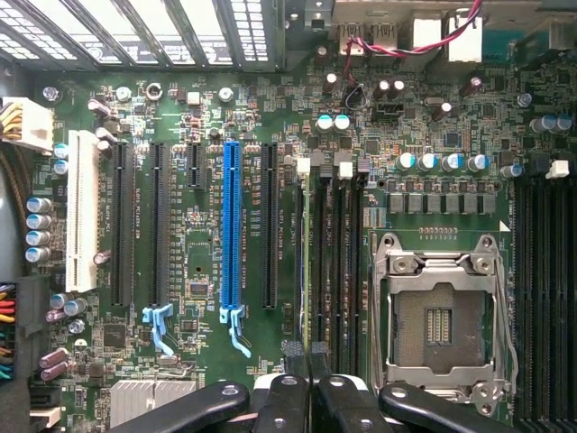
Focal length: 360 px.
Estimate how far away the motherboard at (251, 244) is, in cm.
20.5
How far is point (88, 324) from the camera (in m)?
0.20
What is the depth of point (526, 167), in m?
0.20
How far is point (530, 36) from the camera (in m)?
0.19
